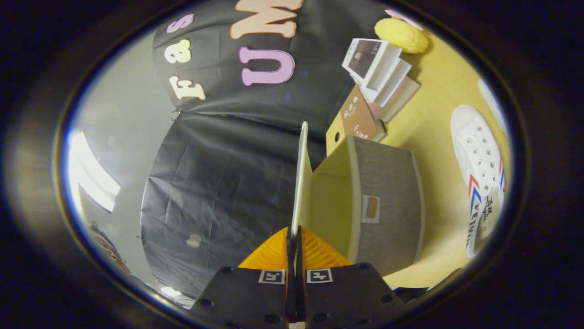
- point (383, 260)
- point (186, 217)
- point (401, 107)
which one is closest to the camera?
point (383, 260)

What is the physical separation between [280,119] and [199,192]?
75.7cm

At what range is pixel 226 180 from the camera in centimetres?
82.6

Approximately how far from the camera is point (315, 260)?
83mm

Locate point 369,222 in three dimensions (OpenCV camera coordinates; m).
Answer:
(0.087, 0.071, 0.152)

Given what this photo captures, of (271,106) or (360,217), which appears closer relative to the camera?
(360,217)

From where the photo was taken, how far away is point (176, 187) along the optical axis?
0.762 m

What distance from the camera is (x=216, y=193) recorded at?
31.01 inches

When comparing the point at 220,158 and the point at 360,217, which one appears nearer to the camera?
the point at 360,217

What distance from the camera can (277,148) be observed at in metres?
0.946

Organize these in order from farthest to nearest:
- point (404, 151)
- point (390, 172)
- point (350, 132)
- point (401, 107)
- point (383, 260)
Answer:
point (350, 132), point (401, 107), point (404, 151), point (390, 172), point (383, 260)

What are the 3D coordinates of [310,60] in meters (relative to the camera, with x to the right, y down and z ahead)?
(0.074, -0.615, 0.539)

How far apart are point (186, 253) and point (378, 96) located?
4.090 ft

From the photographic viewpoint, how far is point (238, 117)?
0.976m

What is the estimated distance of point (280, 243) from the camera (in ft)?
0.354

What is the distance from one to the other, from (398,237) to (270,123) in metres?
1.026

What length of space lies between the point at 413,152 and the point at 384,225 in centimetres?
19.9

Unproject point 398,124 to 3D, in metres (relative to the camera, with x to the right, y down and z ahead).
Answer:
(0.257, -0.133, 0.294)

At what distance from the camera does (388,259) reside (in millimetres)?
136

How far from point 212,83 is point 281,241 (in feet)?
3.435

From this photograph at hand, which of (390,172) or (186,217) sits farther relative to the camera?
(186,217)

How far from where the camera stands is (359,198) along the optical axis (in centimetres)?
16.3

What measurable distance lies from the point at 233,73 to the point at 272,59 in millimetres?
255
